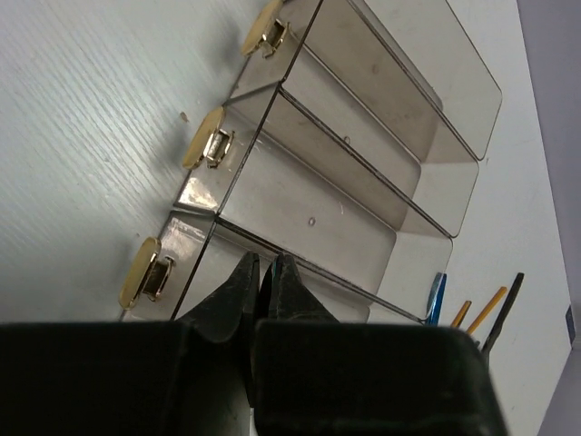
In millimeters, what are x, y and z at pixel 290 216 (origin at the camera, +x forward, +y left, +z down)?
(282, -6, -4)

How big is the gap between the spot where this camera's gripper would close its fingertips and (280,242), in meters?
0.130

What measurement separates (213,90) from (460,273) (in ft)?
1.251

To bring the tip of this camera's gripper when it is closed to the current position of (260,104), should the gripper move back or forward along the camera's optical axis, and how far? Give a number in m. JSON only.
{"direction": "forward", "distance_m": 0.045}

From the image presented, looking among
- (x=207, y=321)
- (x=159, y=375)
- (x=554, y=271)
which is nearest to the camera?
(x=159, y=375)

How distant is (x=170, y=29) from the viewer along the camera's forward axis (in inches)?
8.53

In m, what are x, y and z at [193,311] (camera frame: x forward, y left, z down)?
(0.086, 0.022, 0.022)

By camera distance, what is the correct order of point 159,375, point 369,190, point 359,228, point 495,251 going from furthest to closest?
point 495,251 → point 359,228 → point 369,190 → point 159,375

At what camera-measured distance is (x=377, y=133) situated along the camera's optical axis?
13.11 inches

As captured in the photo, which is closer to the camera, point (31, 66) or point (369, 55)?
point (31, 66)

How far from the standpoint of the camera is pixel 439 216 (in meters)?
0.343

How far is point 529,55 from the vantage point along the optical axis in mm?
499

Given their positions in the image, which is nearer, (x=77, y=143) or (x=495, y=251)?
(x=77, y=143)

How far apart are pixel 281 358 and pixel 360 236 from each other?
0.307 meters

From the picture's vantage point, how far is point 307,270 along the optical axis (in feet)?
0.971

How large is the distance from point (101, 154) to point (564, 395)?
100.6 cm

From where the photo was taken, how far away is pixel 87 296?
0.205 metres

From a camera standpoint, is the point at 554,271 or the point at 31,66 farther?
the point at 554,271

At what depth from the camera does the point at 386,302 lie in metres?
0.310

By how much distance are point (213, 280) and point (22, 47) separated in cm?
16.8

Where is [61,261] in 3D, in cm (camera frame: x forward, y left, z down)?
(19.5, 12.3, 2.2)

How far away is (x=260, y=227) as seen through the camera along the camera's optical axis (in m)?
0.267

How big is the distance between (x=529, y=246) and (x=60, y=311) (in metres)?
0.647

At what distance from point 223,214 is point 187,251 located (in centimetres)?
6.7

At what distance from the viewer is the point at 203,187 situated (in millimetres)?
205

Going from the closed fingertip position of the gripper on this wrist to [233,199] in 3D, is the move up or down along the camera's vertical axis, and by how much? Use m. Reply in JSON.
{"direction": "up", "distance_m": 0.032}

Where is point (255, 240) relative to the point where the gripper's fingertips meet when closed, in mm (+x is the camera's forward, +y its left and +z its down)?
(88, 13, -4)
